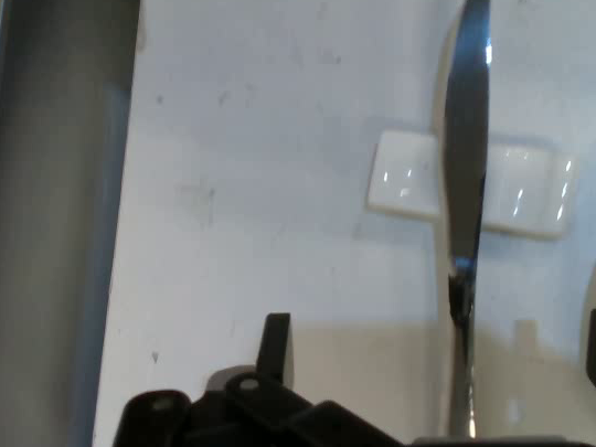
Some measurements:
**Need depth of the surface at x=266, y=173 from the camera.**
about 289 millimeters

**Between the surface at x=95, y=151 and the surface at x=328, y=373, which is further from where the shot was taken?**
the surface at x=95, y=151

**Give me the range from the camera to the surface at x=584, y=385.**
about 245 millimeters

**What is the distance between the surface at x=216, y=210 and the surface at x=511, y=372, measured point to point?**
about 138 millimeters

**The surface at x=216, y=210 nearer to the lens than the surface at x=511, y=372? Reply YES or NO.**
NO

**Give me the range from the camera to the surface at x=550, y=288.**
about 251 millimeters

